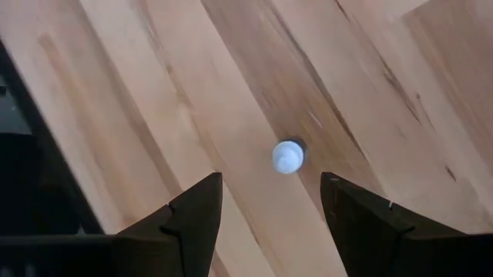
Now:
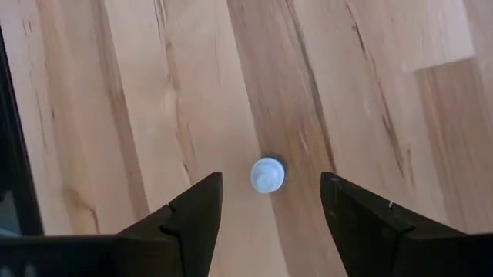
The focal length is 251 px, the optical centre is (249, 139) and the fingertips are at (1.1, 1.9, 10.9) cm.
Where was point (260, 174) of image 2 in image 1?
[280, 157]
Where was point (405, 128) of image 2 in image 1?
[408, 75]
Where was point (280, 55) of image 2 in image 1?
[268, 45]
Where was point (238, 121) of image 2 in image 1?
[249, 116]
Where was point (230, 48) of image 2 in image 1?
[223, 52]
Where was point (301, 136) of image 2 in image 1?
[310, 113]
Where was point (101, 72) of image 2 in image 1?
[122, 111]
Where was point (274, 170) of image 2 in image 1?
[292, 151]
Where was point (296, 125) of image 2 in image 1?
[303, 104]
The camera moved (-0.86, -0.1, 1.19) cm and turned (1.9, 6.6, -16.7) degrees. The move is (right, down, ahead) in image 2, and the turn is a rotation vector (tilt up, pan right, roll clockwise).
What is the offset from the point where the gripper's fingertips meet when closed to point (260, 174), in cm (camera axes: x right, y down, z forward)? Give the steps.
Same point in image 1: (280, 157)
Lens distortion: small
With the camera's turn undone = (280, 157) rotated by (-1.9, -6.6, 16.7) degrees = (244, 169)
Shift in x = 244 − 260 = -16 px
Pixels from centre = 244 − 249 = -5 px
Depth = (focal length × move right − pixels from centre × move ahead) / shift = (251 × (-0.86) − (-5) × 1.19) / (-16) = (-215.86 − (-5.95)) / (-16) = -209.91 / (-16) = 13.1 cm
Right of the camera = (x − centre x) × depth / focal length = (260 − 249) × 13.1 / 251 = 0.6 cm
Down from the camera = (y − centre y) × depth / focal length = (174 − 139) × 13.1 / 251 = 1.8 cm
Offset = (right, down, depth) − fingertips = (0.6, 1.8, 13.1) − (1.1, 1.9, 10.9) = (-0.5, -0.1, 2.2) cm
Would the fingertips close on that exact spot? no
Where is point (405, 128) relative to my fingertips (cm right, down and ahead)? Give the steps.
Same point in image 1: (408, 75)
Lens distortion: small
With the camera's turn undone = (408, 75) rotated by (-1.9, -6.6, 16.7) degrees = (379, 128)
Shift in x = 379 − 405 = -26 px
Pixels from centre = 379 − 249 = 130 px
Depth = (focal length × move right − pixels from centre × move ahead) / shift = (251 × (-0.86) − 130 × 1.19) / (-26) = (-215.86 − 154.7) / (-26) = -370.56 / (-26) = 14.3 cm
Right of the camera = (x − centre x) × depth / focal length = (405 − 249) × 14.3 / 251 = 8.9 cm
Down from the camera = (y − centre y) × depth / focal length = (128 − 139) × 14.3 / 251 = -0.6 cm
Offset = (right, down, depth) − fingertips = (8.9, -0.6, 14.3) − (1.1, 1.9, 10.9) = (7.8, -2.5, 3.4) cm
Would the fingertips close on that exact spot? no
